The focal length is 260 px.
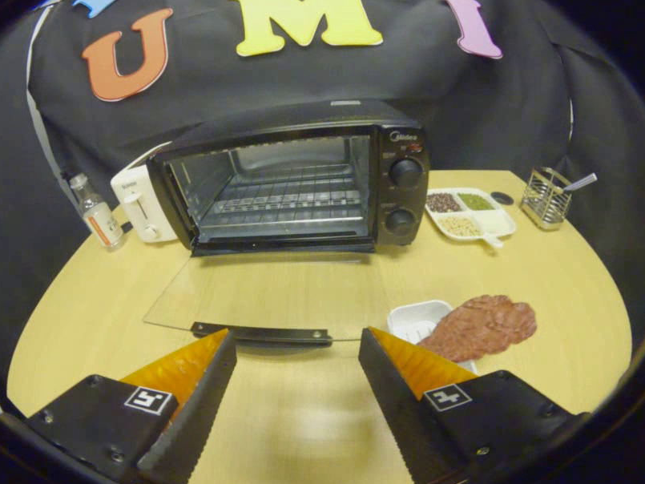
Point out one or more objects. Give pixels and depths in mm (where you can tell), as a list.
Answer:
- meat-like food (482, 326): 181 mm
- counter (292, 439)
- white tray (416, 317): 242 mm
- toaster oven (292, 177): 474 mm

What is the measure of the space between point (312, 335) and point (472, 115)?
2.395ft

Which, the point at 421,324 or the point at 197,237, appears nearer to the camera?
the point at 421,324

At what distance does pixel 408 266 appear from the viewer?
1.117 feet

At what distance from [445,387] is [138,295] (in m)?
0.41

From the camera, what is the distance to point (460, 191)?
46.1 cm

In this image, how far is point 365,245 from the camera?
13.39 inches

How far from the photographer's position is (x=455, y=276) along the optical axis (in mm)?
318

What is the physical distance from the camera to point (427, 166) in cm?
26.1

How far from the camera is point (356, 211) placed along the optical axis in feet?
1.23

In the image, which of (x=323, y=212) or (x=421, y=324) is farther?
(x=323, y=212)

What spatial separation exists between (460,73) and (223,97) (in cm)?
62.4

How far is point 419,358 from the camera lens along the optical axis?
106mm

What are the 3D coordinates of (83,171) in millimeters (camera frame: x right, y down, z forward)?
(-759, -254, 521)

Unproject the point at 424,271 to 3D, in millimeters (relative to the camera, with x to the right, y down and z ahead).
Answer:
(140, 46, 332)

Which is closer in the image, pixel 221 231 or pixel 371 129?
pixel 371 129

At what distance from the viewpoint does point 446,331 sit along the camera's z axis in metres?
0.20

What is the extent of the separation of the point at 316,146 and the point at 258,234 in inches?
9.51
